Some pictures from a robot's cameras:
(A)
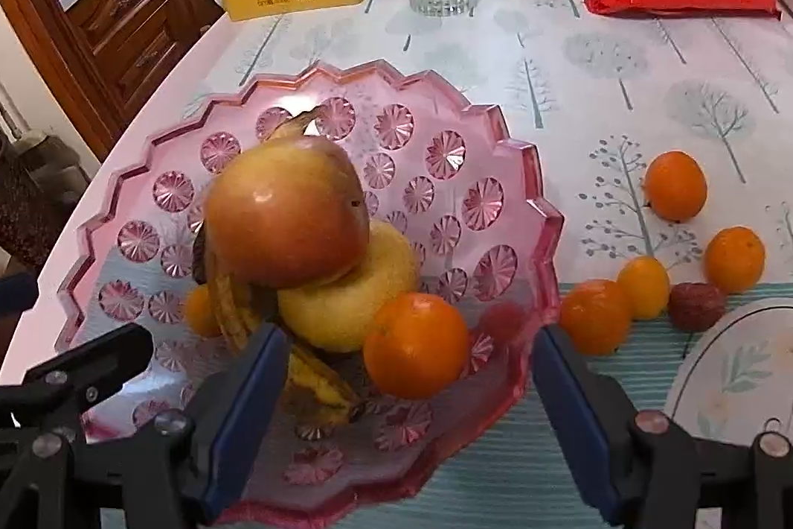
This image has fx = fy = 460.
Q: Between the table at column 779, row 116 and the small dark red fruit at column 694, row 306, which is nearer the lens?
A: The small dark red fruit
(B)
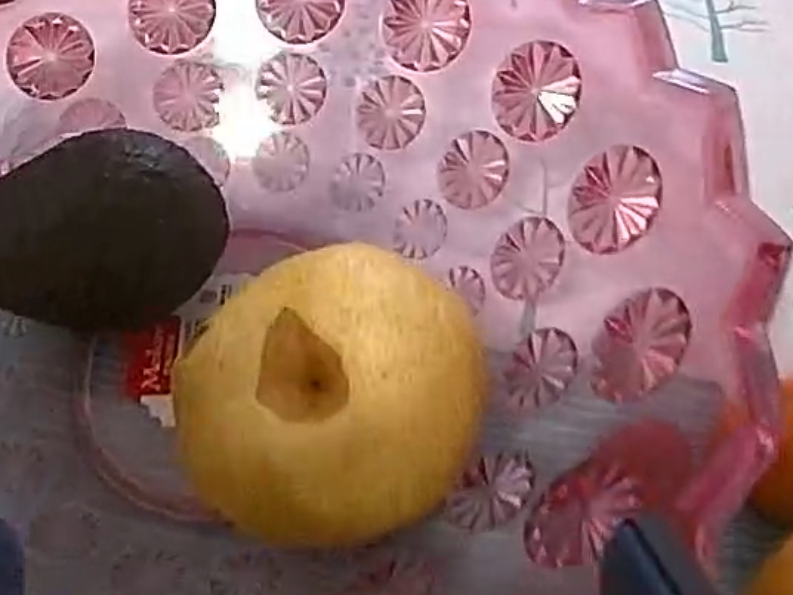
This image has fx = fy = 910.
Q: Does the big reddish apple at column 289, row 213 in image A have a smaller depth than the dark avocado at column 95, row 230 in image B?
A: Yes
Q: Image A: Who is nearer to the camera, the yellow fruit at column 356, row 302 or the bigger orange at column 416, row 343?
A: The bigger orange
